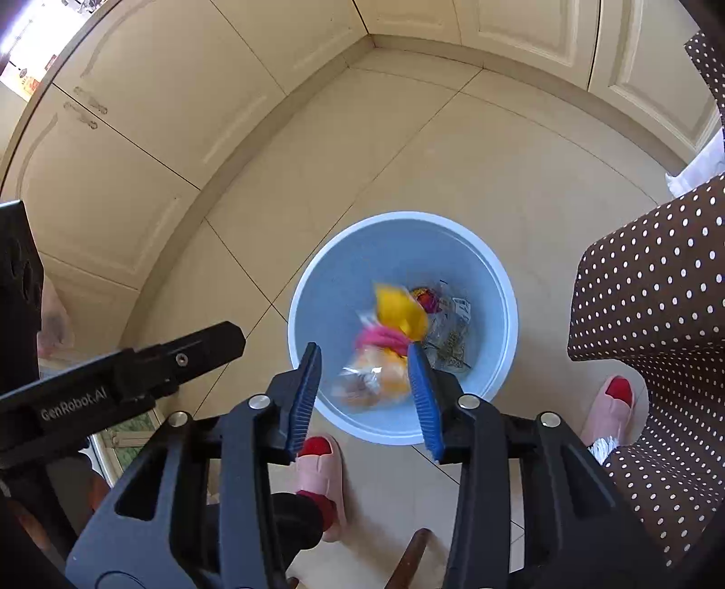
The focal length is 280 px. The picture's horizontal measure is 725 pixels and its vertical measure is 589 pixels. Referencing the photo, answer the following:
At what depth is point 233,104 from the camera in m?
0.66

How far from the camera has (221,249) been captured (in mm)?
767

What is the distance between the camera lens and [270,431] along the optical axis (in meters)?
0.07

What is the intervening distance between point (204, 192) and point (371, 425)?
0.86 metres

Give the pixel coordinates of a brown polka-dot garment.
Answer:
(657, 295)

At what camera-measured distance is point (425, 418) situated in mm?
82

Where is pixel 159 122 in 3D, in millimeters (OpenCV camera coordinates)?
(-564, -434, 522)

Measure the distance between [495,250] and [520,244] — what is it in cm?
5.5

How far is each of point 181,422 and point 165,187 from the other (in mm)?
872

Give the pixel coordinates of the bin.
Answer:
(363,272)

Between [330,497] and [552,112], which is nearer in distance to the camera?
[330,497]

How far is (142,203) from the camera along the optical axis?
625mm

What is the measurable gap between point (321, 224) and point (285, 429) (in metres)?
0.62

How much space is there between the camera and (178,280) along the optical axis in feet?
2.67

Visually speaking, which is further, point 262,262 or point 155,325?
point 155,325

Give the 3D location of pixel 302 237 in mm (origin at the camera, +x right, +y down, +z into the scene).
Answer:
(-151, -104, 668)

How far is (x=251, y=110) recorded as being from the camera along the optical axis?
71.9cm

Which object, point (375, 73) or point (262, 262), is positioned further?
point (375, 73)

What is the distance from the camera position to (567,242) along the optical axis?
0.45m
